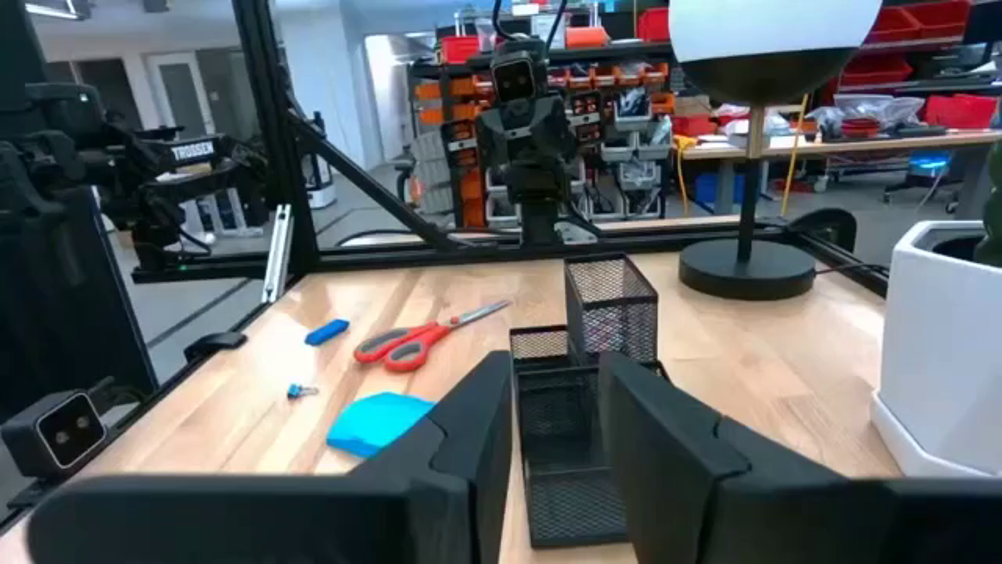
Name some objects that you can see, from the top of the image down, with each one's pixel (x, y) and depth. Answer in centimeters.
1. red storage bin: [456, 49]; 229.6 cm
2. black table lamp: [756, 54]; 47.6 cm
3. red storage bin: [882, 69]; 347.8 cm
4. orange storage bin: [656, 75]; 209.3 cm
5. orange storage bin: [661, 102]; 218.1 cm
6. red storage bin: [960, 110]; 222.5 cm
7. red storage bin: [692, 126]; 246.0 cm
8. blue eraser: [326, 332]; 55.1 cm
9. red scissors: [403, 350]; 49.9 cm
10. white plant pot: [937, 408]; 27.7 cm
11. blue cloth: [368, 425]; 38.0 cm
12. black mesh desk organizer: [572, 498]; 30.6 cm

